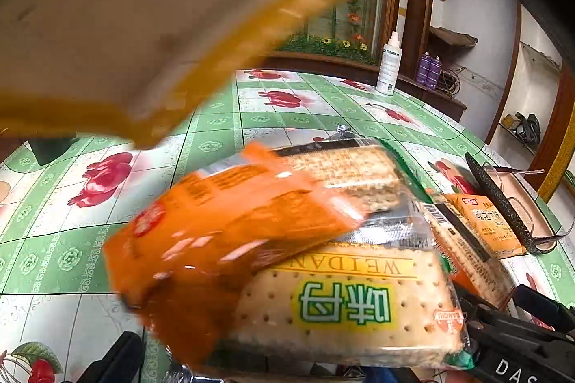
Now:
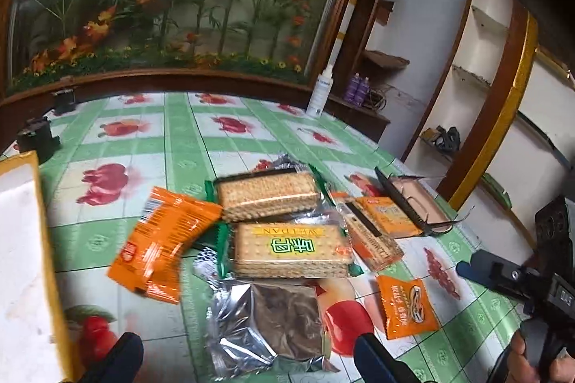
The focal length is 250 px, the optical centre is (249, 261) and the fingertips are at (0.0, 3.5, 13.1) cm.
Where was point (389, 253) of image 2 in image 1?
[501, 289]
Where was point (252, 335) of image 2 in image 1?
out of view
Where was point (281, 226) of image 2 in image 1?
[329, 251]
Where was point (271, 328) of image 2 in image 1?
out of view
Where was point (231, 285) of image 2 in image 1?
[191, 376]
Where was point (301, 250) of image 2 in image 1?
[362, 318]
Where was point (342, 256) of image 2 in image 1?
[445, 336]
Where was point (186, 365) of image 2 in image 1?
out of view
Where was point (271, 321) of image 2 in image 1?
out of view
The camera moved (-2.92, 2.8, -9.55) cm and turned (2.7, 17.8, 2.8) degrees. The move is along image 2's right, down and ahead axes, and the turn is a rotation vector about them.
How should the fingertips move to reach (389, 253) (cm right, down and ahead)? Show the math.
Match in image 1: (501, 289)
Lens distortion: too large to triangulate
Depth ≈ 24.0 cm
Right of the camera ≈ 15.2 cm
Down from the camera ≈ -0.8 cm
Offset = (right, down, depth) - fingertips = (15.2, -0.8, 24.0) - (0.0, 3.5, 13.1) = (15.2, -4.3, 10.9) cm
If I closed now, would that point be between the fingertips? no
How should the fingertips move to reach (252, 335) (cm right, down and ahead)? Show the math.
Match in image 1: out of view, so can't triangulate
Depth ≈ 14.1 cm
Right of the camera = (x - centre x) × depth / focal length = (252 - 249) × 14.1 / 250 = 0.2 cm
Down from the camera = (y - centre y) × depth / focal length = (335 - 261) × 14.1 / 250 = 4.2 cm
Offset = (right, down, depth) - fingertips = (0.2, 4.2, 14.1) - (0.0, 3.5, 13.1) = (0.2, 0.7, 1.0) cm
If I closed now, would that point be between the fingertips? maybe
